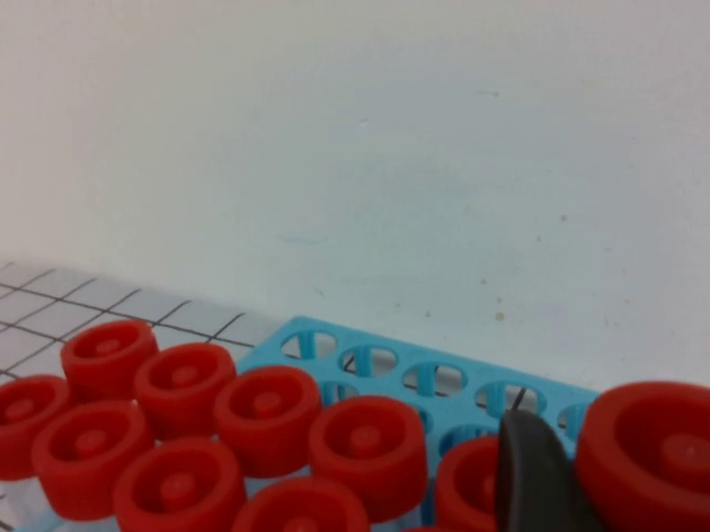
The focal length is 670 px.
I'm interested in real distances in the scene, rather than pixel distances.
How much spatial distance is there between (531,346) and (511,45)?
0.159 m

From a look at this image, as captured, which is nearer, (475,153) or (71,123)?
(475,153)

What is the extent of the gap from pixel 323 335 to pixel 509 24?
185 millimetres

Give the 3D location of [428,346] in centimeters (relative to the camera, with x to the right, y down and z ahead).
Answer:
(5.0, 4.4, 40.6)

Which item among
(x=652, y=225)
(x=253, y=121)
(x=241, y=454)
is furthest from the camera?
(x=253, y=121)

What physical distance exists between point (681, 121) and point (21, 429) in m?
0.278

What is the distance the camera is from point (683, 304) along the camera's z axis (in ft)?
1.057

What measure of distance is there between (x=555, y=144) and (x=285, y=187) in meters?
0.164

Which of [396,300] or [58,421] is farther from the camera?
[396,300]

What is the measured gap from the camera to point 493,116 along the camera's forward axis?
33.0 cm

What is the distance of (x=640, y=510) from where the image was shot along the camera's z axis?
100mm

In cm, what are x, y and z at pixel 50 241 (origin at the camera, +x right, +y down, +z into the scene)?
(-24.4, -2.8, 55.7)

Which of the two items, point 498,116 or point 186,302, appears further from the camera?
point 186,302

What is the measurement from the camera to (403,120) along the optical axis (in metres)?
0.354

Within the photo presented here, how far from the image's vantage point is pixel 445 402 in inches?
10.82

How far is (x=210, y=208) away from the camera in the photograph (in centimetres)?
45.1

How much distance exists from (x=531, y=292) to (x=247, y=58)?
0.207 meters

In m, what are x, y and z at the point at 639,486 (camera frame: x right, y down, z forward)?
(0.044, 0.032, 0.101)

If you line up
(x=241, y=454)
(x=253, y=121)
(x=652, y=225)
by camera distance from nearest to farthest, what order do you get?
1. (x=241, y=454)
2. (x=652, y=225)
3. (x=253, y=121)

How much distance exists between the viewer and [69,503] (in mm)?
168

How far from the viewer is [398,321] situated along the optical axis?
0.409 meters

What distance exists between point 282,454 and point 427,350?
0.478ft

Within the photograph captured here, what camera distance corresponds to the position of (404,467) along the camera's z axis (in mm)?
161
